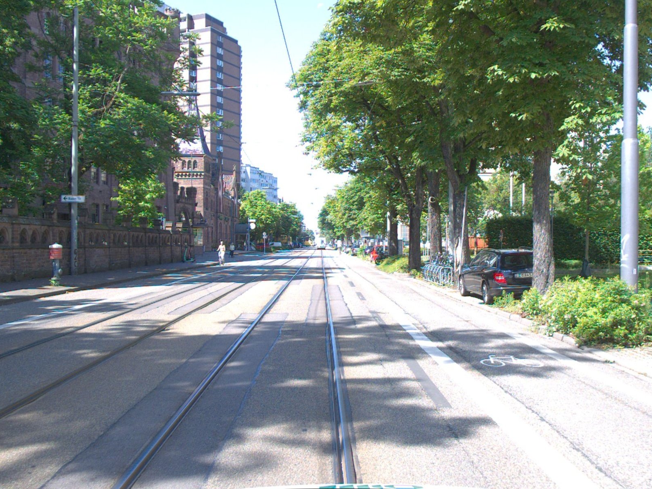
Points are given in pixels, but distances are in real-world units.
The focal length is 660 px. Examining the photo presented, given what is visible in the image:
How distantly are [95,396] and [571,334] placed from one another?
7922 millimetres

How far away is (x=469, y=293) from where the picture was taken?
818 inches

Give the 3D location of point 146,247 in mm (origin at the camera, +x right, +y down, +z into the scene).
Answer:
(-11106, 186, 40806)

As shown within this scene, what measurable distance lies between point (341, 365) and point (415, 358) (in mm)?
1157

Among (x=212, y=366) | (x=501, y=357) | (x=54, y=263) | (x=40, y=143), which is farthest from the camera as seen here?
(x=40, y=143)

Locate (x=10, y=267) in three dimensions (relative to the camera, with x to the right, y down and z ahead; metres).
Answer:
(-11.01, 0.75, 23.13)

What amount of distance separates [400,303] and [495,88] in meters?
5.54

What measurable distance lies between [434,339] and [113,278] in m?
19.7

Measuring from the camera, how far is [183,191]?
77547 mm

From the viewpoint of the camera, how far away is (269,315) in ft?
45.5

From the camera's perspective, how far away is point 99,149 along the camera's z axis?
3209 centimetres

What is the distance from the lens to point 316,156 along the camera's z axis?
39091mm

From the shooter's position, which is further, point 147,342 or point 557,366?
point 147,342

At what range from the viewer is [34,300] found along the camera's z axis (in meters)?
18.3

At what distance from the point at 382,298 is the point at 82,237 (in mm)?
17602

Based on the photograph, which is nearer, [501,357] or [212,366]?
[212,366]

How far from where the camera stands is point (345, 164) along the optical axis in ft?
141

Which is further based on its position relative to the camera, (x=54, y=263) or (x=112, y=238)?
(x=112, y=238)

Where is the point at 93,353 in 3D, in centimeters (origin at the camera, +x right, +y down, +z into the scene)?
(-321, 143, 915)

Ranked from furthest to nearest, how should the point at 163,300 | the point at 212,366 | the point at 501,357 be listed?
1. the point at 163,300
2. the point at 501,357
3. the point at 212,366

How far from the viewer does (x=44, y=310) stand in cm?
1540

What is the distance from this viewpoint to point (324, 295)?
62.5ft

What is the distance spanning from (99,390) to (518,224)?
3359 centimetres
